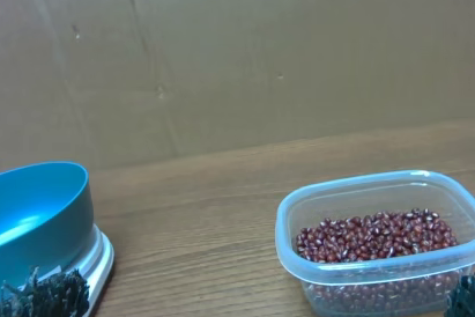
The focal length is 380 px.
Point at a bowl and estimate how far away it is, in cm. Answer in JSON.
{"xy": [398, 286], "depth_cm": 26.3}
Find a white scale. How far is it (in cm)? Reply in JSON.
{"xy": [95, 262], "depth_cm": 37.0}
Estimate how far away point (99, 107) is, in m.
0.61
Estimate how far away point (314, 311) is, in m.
0.30
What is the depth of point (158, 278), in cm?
38.0
